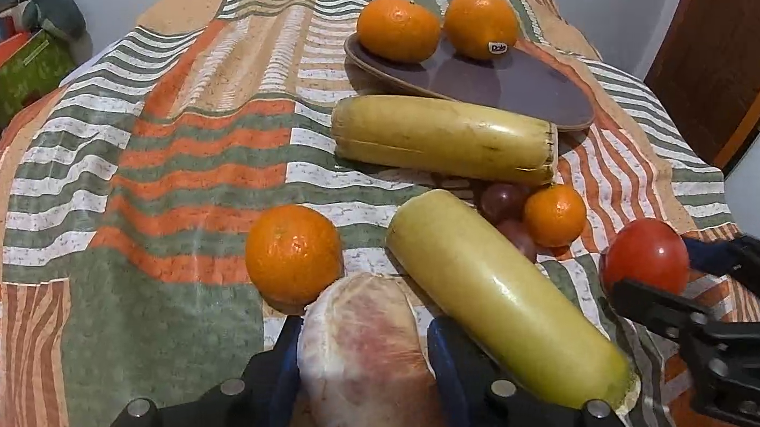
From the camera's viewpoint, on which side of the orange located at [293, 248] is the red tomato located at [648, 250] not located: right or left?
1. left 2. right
1. left
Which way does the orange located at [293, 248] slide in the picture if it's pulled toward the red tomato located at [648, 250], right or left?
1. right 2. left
1. right
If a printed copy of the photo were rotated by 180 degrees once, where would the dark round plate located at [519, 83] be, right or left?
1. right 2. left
2. left
